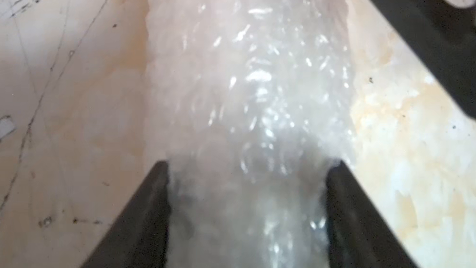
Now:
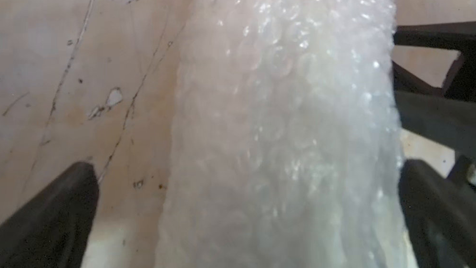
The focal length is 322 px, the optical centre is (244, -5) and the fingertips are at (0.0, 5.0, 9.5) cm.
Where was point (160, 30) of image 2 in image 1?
[56, 40]
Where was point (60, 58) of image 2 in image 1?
out of view
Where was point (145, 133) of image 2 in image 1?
[49, 161]
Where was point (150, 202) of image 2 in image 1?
[64, 240]
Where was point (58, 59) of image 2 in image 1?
out of view
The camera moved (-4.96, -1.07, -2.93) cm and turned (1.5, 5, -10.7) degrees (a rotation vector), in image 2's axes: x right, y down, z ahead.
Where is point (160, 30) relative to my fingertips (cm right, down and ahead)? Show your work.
Match in image 1: (56, 40)
Lens distortion: small
With the camera's turn undone = (56, 40) rotated by (-1.5, -5, 10.7) degrees = (9, 11)
Disparity in x = 9 - 160 = -151 px
Pixels from centre = 9 - 244 = -235 px
Depth = (focal length * move right - pixels from centre * move ahead) / disparity = (322 * (-4.96) - (-235) * (-2.93)) / (-151) = (-1597.12 - 688.55) / (-151) = -2285.67 / (-151) = 15.1 cm
Right of the camera ≈ -4.0 cm
Down from the camera ≈ 1.5 cm
Offset = (right, down, depth) - fingertips = (-4.0, 1.5, 15.1) - (0.0, 5.0, 9.5) = (-4.0, -3.5, 5.6) cm
Between the fingers? no
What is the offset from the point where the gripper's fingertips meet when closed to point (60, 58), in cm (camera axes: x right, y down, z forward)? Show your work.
Match in image 1: out of view, so can't triangulate
Estimated depth ≈ 13.2 cm
Right of the camera ≈ -7.6 cm
Down from the camera ≈ 2.4 cm
Offset = (right, down, depth) - fingertips = (-7.6, 2.4, 13.2) - (0.0, 5.0, 9.5) = (-7.6, -2.6, 3.7) cm
Between the fingers? no
